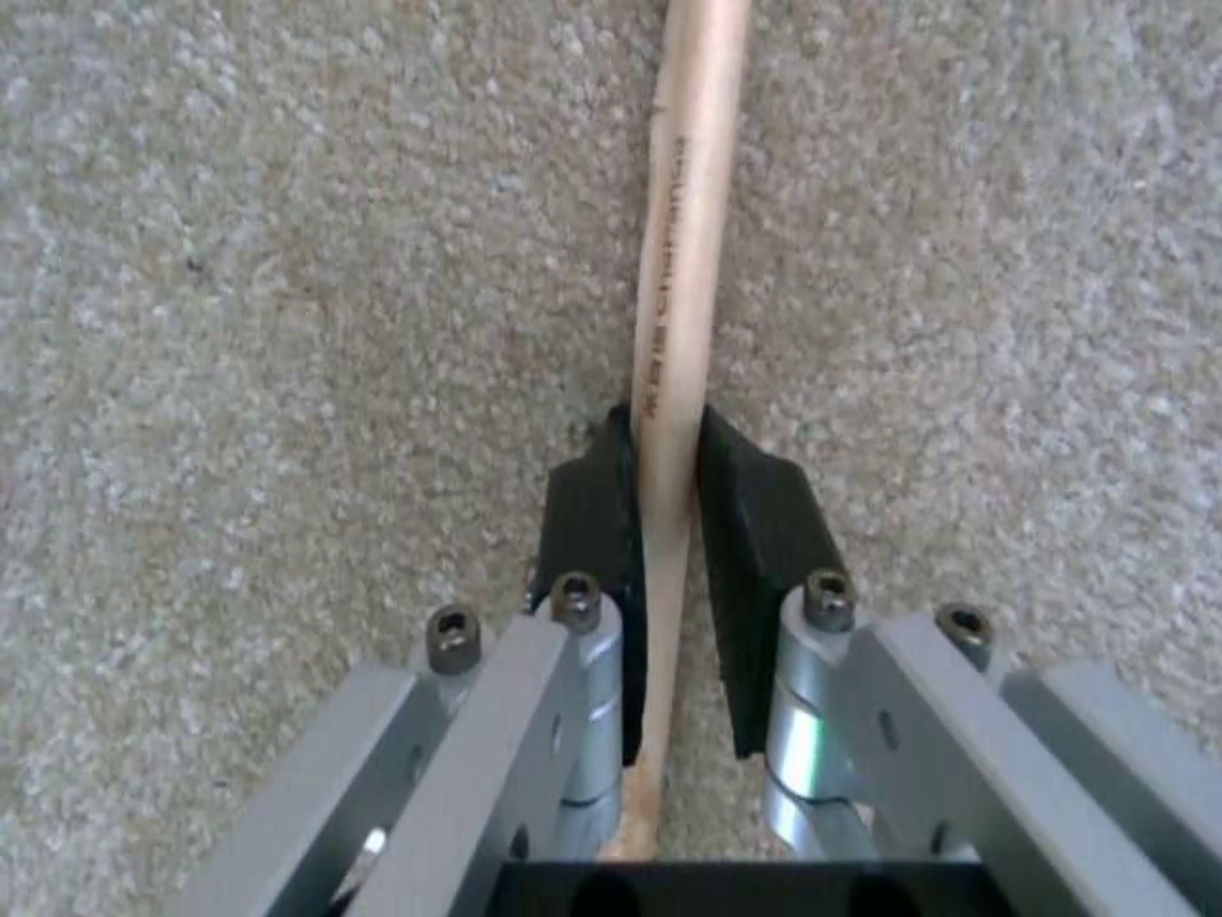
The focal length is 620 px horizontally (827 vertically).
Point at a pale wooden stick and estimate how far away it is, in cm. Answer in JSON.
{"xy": [675, 293], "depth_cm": 11.2}
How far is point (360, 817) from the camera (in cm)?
6.5
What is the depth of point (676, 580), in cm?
12.1
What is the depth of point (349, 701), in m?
0.07
